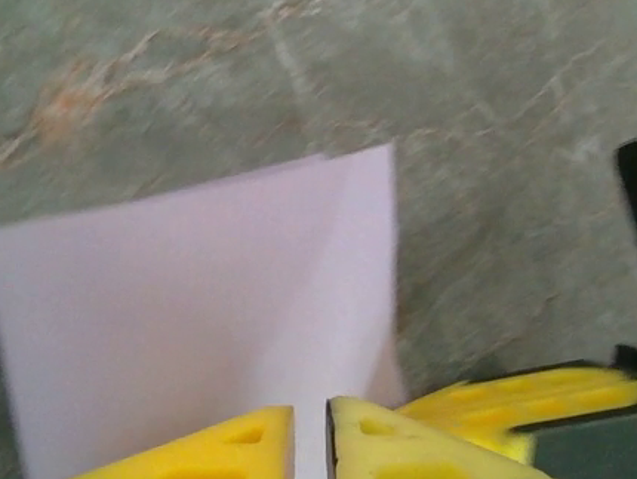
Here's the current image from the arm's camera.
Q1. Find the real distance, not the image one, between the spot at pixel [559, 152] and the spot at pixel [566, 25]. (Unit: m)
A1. 0.067 m

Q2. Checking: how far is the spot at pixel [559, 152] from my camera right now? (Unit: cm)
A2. 23.0 cm

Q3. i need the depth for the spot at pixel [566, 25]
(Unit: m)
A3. 0.256 m

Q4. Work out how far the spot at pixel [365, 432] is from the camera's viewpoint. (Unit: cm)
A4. 8.1 cm

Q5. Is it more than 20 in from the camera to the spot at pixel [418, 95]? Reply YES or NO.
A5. NO

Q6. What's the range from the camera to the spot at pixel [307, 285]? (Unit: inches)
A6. 5.7 in

